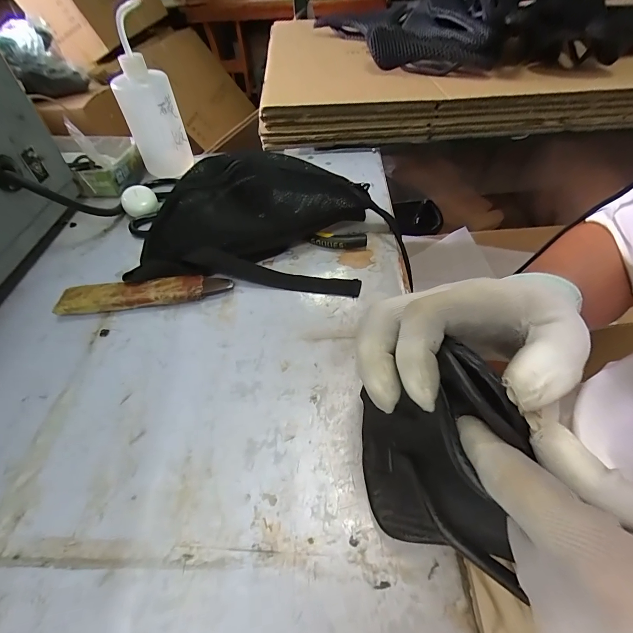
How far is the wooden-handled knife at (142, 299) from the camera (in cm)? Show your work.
Edge pixels: (57, 302), (233, 286)
Real size across the line of sight ≈ 19.8 cm
Size in pixels = √((233 - 57)² + (302 - 286)²) = 177 px
Focal length ≈ 350 px
Distance = focal length · real size / size in pixels = 350 · 19.8 / 177 = 39.2 cm
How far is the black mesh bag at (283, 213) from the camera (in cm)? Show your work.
Edge pixels: (128, 271), (412, 289)
Real size across the line of sight ≈ 33.4 cm
Size in pixels = √((412 - 128)² + (289 - 271)²) = 285 px
Distance = focal length · real size / size in pixels = 350 · 33.4 / 285 = 41.0 cm
